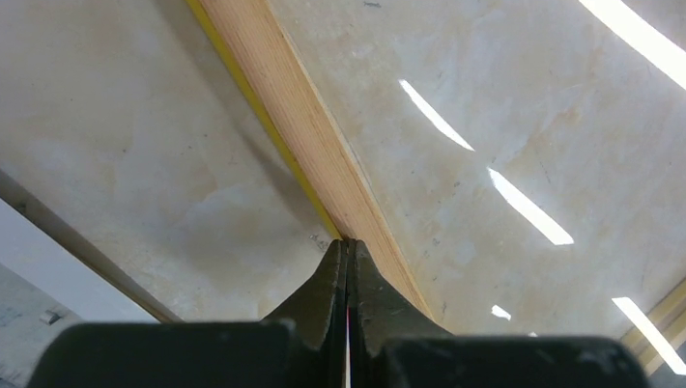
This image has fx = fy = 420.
Find the distance between the spot at x=324, y=75 and the camera. Write numbers in words. Six inches.
In this picture, how far from the camera is the spot at x=416, y=9? Write numbers in words. Six inches.
How far away from the viewer does the spot at x=553, y=147 sit? Write numbers in words. Eight inches.
Is the spot at x=252, y=204 more distant from the camera than 10 inches? No.
